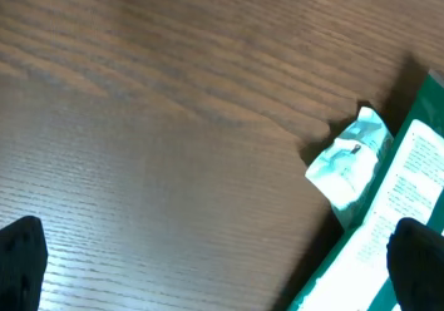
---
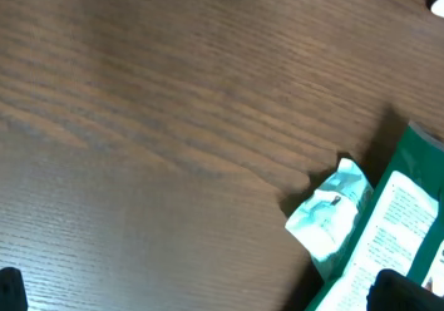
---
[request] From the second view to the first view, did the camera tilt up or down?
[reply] down
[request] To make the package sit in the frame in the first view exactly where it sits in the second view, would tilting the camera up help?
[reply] yes
